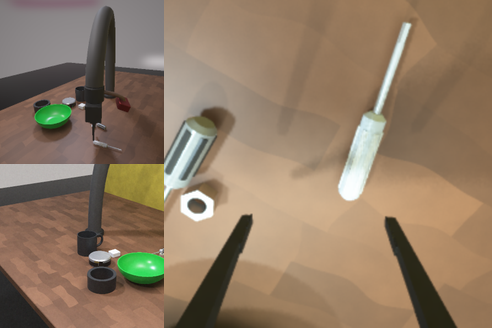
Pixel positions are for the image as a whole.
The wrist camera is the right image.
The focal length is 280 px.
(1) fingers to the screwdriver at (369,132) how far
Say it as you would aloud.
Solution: fifty-five millimetres
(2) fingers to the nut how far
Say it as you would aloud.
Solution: eighty-three millimetres
